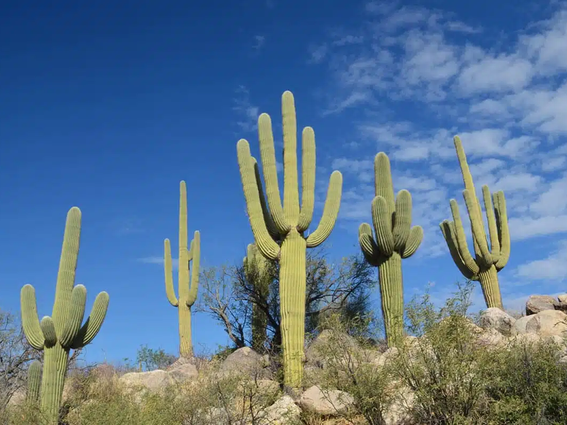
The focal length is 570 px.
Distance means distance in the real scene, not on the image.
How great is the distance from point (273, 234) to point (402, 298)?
3.59 m

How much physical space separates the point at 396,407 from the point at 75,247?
868 centimetres

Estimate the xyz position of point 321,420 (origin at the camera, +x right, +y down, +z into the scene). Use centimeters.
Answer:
(72, 391, 1065)

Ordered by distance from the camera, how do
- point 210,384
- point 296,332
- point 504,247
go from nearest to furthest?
point 210,384
point 296,332
point 504,247

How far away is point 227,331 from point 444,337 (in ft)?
38.9

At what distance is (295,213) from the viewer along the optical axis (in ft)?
43.6

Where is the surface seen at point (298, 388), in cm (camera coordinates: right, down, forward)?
(33, 373, 1204)

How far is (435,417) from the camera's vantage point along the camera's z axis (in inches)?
332

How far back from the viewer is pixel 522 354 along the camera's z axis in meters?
9.05

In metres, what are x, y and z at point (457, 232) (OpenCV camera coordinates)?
(5.26, 0.62, 17.15)

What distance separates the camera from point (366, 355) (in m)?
9.75

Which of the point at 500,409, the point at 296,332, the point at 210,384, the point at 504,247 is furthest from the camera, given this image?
the point at 504,247

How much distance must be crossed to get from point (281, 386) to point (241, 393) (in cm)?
229

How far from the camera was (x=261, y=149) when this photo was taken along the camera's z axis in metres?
13.9

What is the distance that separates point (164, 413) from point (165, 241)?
10.9 m

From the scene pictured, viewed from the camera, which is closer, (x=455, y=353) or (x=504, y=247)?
(x=455, y=353)

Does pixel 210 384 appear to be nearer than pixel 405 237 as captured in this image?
Yes

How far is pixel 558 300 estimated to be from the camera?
1556 cm

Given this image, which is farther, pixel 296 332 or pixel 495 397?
pixel 296 332

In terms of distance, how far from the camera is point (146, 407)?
1107 centimetres

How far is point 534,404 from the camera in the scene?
28.0 ft

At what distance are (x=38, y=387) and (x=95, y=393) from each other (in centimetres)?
144

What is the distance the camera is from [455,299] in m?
8.97
